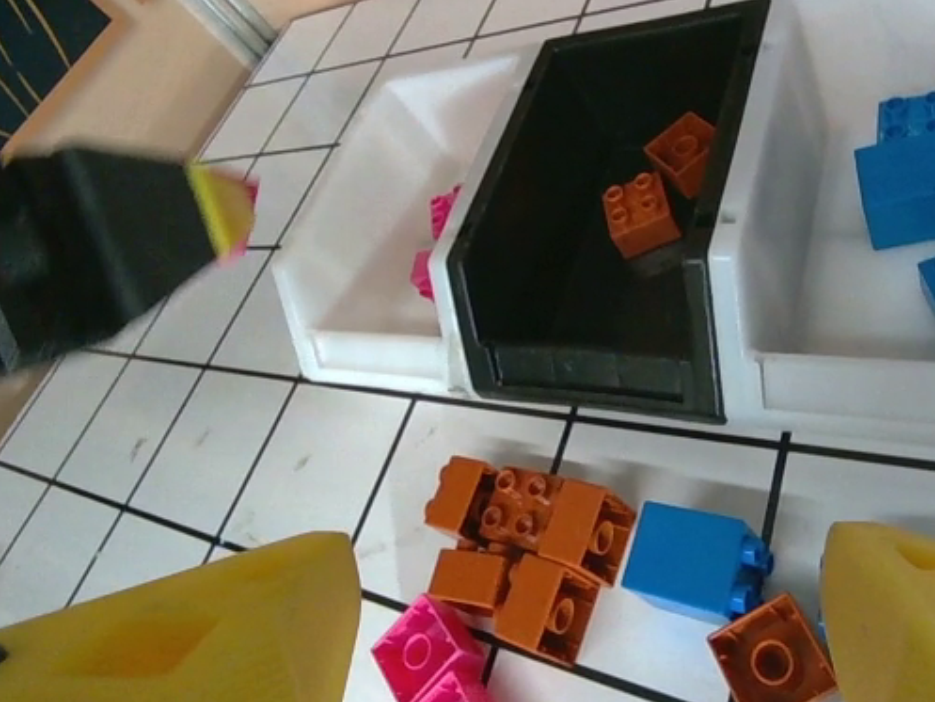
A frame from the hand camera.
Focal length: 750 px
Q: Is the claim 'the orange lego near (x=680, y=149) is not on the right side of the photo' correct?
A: no
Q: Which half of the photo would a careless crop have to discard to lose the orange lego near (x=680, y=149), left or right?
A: right
